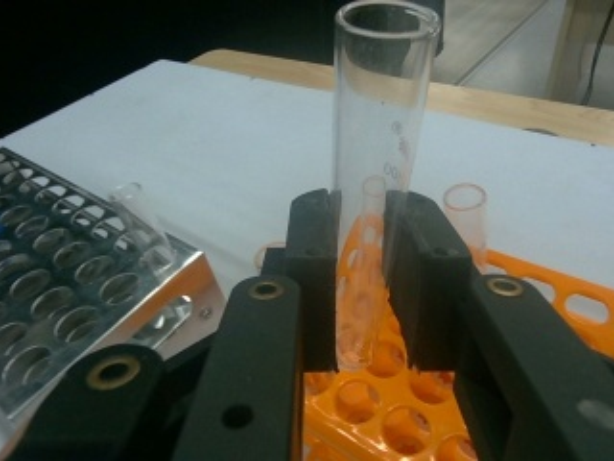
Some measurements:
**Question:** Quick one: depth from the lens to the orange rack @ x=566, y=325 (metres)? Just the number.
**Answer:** 0.062

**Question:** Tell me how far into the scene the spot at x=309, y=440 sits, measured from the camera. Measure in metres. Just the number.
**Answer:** 0.186

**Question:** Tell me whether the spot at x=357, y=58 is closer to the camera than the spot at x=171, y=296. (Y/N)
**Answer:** Y

